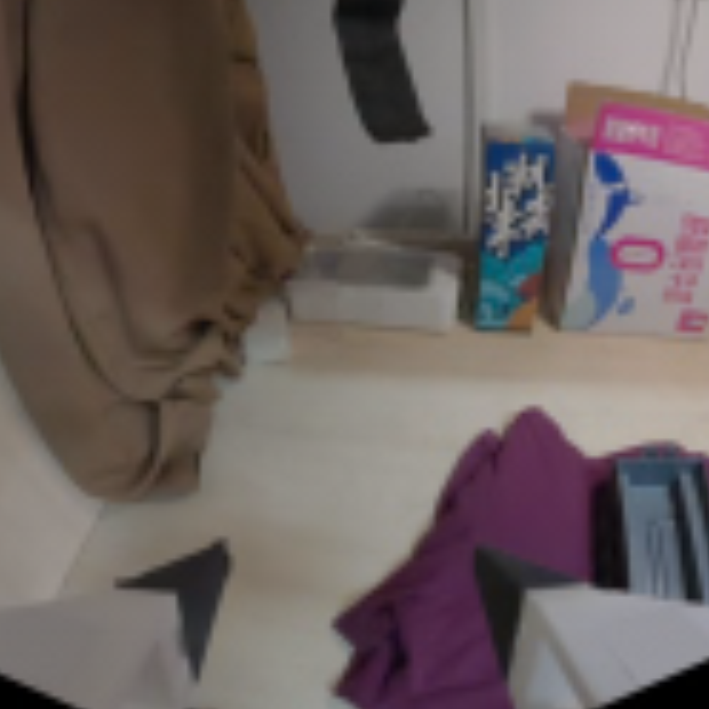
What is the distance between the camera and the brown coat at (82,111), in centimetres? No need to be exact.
Roughly 26 centimetres.
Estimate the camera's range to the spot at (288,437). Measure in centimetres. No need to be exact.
Close to 48 centimetres.
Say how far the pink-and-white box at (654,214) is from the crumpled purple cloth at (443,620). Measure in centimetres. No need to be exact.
I'd say 44 centimetres.
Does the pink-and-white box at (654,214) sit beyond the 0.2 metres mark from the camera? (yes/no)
Yes
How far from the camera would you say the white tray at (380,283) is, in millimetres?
The white tray at (380,283) sits about 573 millimetres away.
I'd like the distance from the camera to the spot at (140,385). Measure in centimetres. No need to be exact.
Roughly 41 centimetres.
